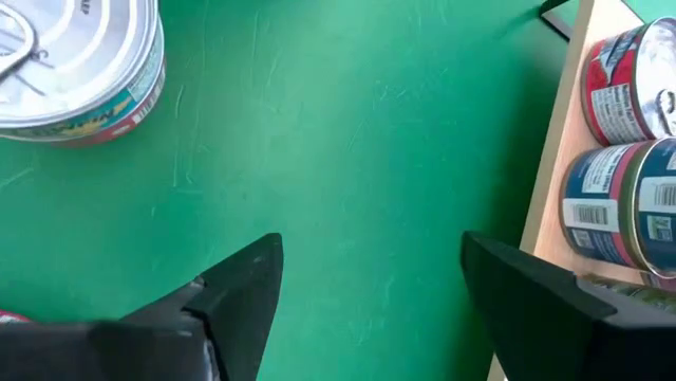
- gripper tip distance to the silver lid at (95, 33) (inches): 4
- gap fingertips the tin at (627, 88) (inches): 9
